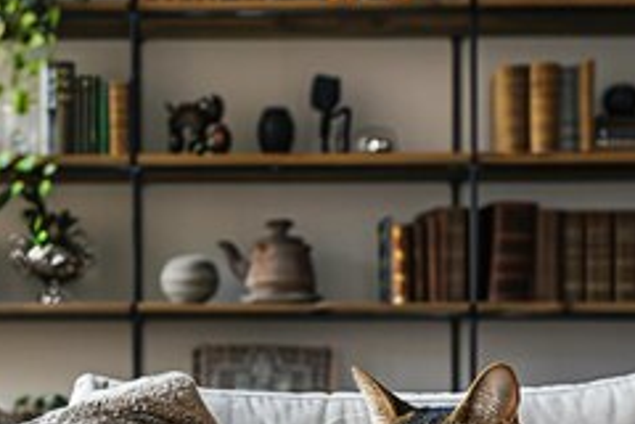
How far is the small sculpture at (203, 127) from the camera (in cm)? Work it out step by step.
Edges: (166, 131), (231, 131)
True size ≈ 19.6 cm
Apparent size = 231 - 166 = 65 px
Focal length ≈ 1360 px
Depth = focal length · true size / apparent size = 1360 · 19.6 / 65 = 410.1 cm
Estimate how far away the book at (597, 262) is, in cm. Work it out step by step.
Edges: (599, 211), (599, 301)
True size ≈ 26.2 cm
Apparent size = 301 - 211 = 90 px
Depth = focal length · true size / apparent size = 1360 · 26.2 / 90 = 395.9 cm
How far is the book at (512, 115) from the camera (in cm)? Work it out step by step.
Edges: (510, 63), (510, 155)
True size ≈ 27.0 cm
Apparent size = 155 - 63 = 92 px
Depth = focal length · true size / apparent size = 1360 · 27.0 / 92 = 399.1 cm
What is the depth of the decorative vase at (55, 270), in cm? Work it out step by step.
Edges: (9, 258), (91, 258)
True size ≈ 24.7 cm
Apparent size = 91 - 9 = 82 px
Depth = focal length · true size / apparent size = 1360 · 24.7 / 82 = 409.7 cm
